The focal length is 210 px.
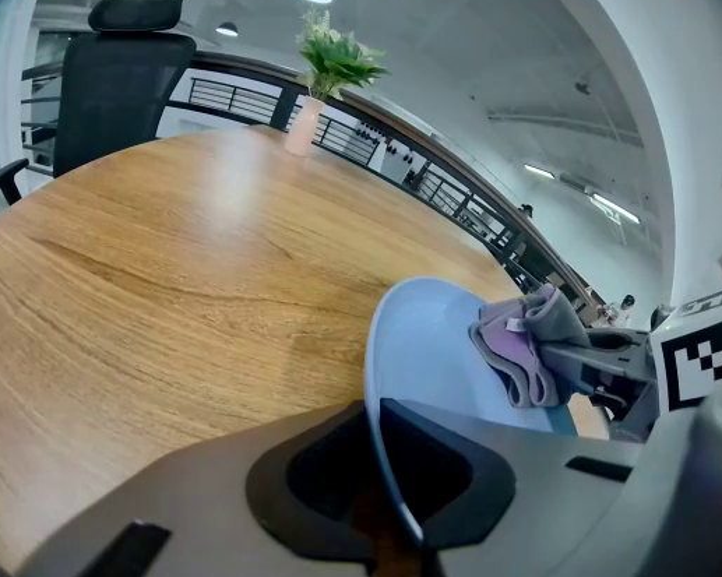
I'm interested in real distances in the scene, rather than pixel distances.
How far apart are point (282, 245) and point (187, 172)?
0.542ft

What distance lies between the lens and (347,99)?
594 millimetres

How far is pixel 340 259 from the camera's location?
0.209 metres

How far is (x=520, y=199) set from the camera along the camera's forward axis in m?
4.548

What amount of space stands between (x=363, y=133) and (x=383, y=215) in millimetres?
5508

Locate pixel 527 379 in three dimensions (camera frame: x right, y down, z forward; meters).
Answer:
(0.164, 0.089, 0.164)

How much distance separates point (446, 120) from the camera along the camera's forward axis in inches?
155.05

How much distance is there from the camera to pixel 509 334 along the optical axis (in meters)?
0.182

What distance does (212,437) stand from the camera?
0.226ft

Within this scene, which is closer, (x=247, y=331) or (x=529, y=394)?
(x=247, y=331)

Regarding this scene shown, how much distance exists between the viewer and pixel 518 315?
0.188m

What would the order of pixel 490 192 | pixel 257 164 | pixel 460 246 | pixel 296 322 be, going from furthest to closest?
1. pixel 490 192
2. pixel 460 246
3. pixel 257 164
4. pixel 296 322

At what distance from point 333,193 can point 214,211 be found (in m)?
0.214

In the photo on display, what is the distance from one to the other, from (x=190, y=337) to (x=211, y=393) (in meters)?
0.032

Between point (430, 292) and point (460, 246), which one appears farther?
point (460, 246)

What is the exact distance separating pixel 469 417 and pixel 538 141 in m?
5.839

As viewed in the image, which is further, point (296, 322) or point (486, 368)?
point (486, 368)

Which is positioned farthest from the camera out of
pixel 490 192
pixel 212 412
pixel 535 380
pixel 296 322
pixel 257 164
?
pixel 490 192

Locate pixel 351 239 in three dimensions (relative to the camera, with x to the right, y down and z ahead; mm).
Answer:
(-12, -59, 249)

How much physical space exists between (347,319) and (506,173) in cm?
627.9

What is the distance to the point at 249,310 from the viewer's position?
0.399ft

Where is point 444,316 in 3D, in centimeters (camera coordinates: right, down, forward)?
(7.8, 2.6, 18.7)

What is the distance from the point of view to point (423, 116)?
3.994 meters
